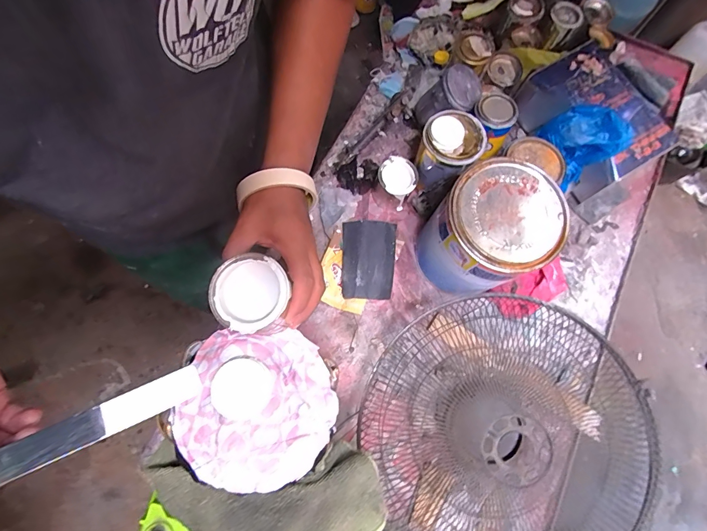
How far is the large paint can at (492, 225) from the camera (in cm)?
58.6
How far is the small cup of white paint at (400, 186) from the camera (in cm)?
68.8
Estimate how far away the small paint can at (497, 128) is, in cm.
66.0
